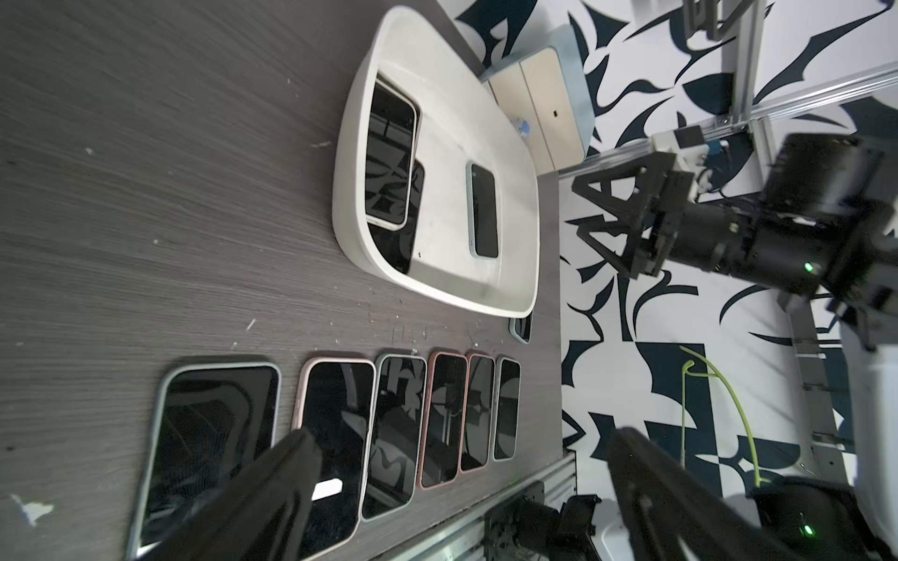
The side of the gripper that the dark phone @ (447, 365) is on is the left.
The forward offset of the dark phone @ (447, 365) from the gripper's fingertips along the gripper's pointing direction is 0.262 m.
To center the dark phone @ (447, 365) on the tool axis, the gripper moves 0.012 m left and 0.210 m down.
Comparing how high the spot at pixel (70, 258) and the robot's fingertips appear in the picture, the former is higher.
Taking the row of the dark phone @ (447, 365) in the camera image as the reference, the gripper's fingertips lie below it.
